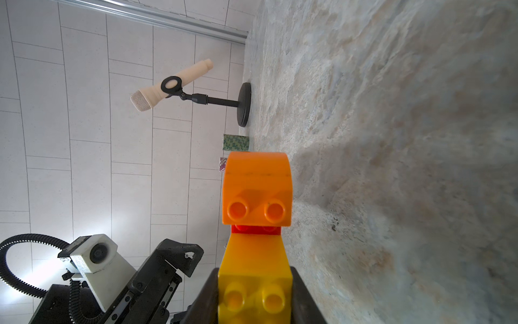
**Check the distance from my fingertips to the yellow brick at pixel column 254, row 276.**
Measured at the fingertips, my distance to the yellow brick at pixel column 254, row 276 is 17 millimetres.

